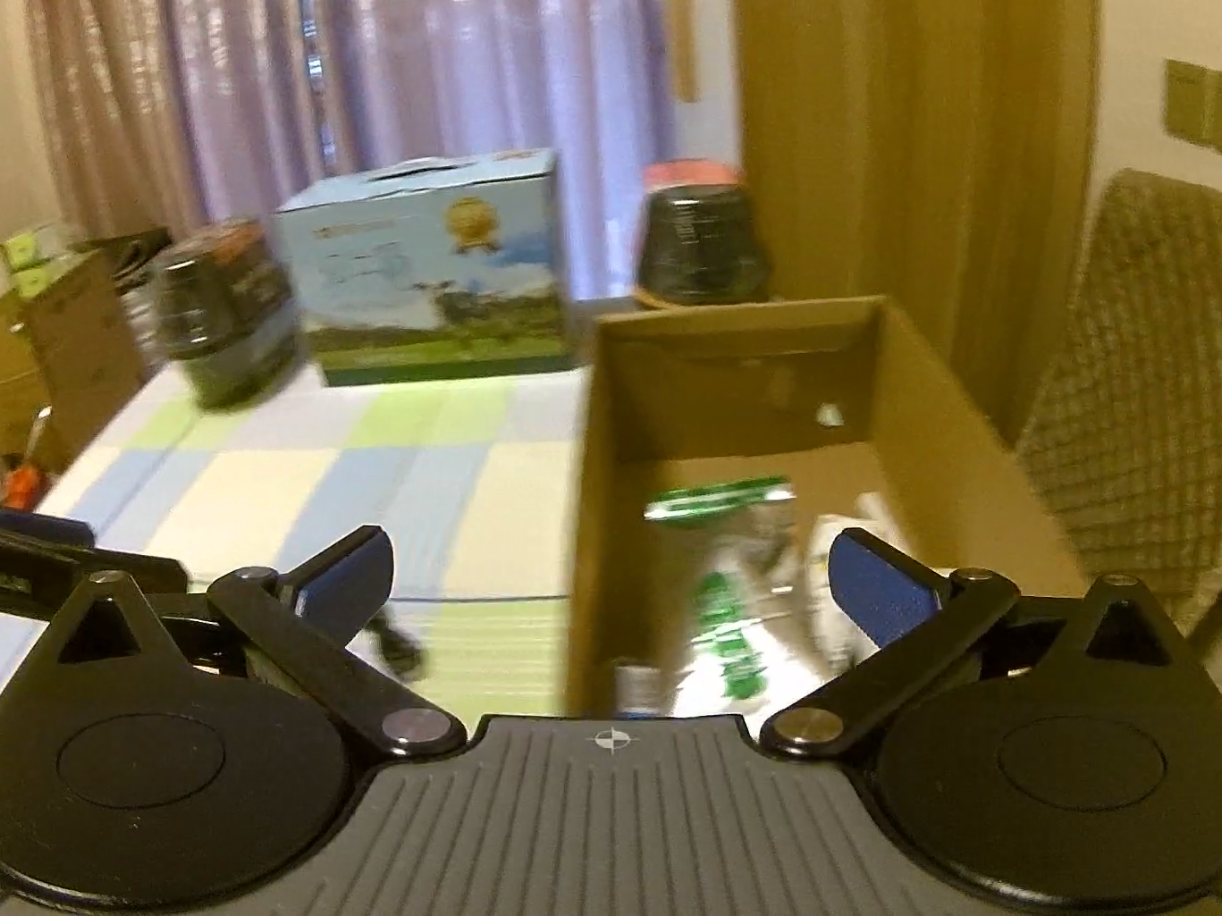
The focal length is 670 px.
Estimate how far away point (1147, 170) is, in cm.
60.1
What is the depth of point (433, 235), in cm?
60.0
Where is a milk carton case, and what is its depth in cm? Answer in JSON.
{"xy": [426, 268], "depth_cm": 61.7}
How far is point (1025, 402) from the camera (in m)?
0.909
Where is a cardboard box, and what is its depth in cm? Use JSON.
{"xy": [834, 393], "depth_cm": 49.6}
